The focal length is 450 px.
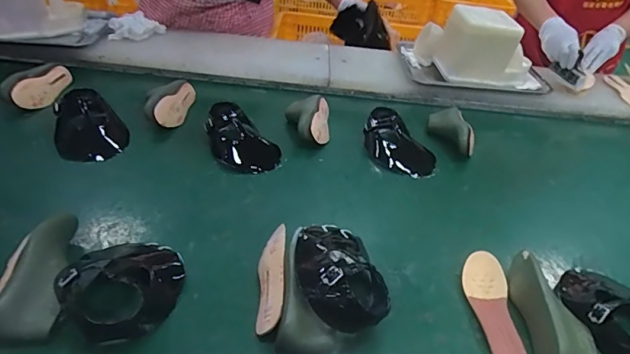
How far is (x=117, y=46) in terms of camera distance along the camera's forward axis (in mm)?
1278

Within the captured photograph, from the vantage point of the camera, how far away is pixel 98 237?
0.68 m

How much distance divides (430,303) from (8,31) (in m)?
1.26

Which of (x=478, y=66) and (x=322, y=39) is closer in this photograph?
(x=478, y=66)

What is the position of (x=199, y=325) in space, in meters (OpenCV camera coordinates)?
(-0.149, 0.191, 0.573)

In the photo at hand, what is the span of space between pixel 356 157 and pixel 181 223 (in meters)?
0.40

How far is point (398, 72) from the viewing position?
121.4 centimetres

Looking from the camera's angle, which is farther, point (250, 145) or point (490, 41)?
point (490, 41)

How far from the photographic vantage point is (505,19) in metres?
1.06

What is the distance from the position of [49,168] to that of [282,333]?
1.910 feet

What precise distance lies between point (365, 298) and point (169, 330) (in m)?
0.27

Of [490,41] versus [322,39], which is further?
[322,39]

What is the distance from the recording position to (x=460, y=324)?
0.61 meters

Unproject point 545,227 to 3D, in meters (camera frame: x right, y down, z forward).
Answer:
(0.415, 0.091, 0.808)

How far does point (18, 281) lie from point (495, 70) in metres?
1.09

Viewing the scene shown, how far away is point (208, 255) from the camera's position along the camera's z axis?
68.6cm

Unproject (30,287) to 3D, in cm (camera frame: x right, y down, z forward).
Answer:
(-35.1, 13.7, 54.6)

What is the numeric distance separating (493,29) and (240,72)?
2.255ft

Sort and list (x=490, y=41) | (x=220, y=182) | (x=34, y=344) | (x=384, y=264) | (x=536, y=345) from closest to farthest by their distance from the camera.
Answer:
(x=34, y=344) < (x=536, y=345) < (x=384, y=264) < (x=220, y=182) < (x=490, y=41)

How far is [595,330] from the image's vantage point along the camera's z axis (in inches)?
23.22

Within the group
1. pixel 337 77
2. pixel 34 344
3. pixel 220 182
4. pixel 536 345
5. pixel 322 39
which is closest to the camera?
pixel 34 344

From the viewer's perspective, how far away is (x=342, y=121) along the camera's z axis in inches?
43.31

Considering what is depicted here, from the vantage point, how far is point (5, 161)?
2.742 feet
